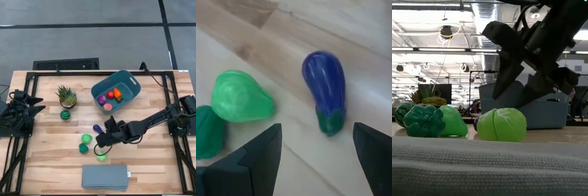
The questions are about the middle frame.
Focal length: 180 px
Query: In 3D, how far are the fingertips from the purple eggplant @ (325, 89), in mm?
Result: 43 millimetres.
